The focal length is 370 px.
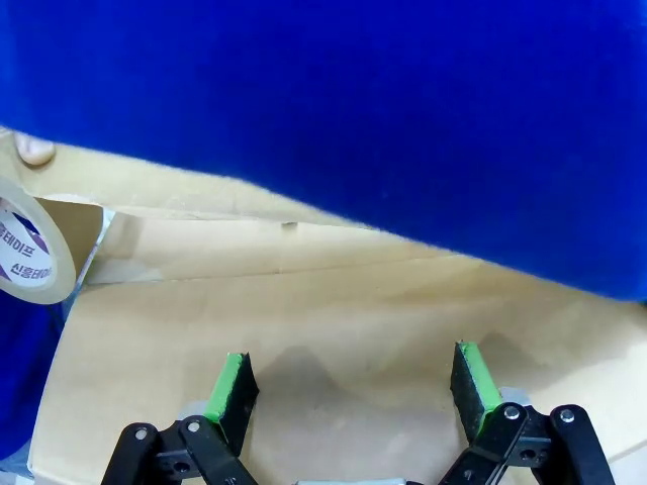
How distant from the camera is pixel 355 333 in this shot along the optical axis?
0.15 meters

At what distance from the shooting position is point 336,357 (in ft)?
0.49

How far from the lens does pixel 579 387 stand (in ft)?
0.39

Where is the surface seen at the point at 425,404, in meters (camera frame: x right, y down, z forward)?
(0.039, 0.061, 0.130)

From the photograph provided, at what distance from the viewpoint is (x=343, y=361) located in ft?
0.48

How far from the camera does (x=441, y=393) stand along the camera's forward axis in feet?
0.43

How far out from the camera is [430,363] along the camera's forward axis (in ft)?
0.46

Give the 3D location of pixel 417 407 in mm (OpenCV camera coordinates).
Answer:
(36, 62, 130)

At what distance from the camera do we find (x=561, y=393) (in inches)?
4.75

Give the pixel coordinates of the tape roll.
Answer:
[30,253]

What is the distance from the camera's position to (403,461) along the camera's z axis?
0.385ft
